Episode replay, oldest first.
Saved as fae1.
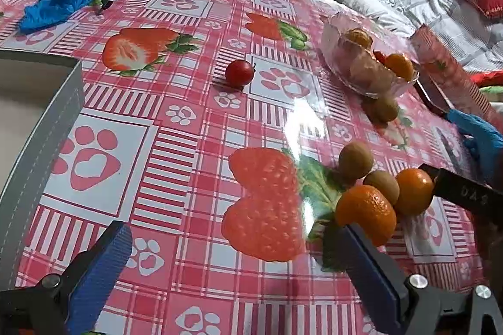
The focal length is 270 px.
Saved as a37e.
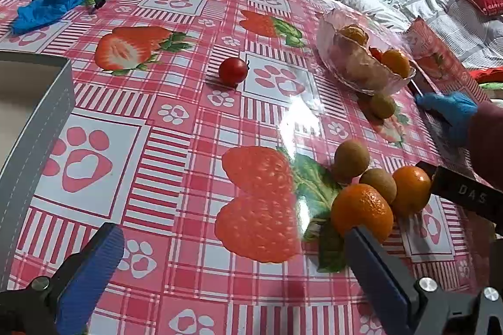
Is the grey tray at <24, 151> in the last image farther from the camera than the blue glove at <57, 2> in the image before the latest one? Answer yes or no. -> No
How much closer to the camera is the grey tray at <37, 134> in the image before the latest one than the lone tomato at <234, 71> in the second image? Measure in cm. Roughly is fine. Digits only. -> 10
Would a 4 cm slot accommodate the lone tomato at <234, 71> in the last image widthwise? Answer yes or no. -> Yes
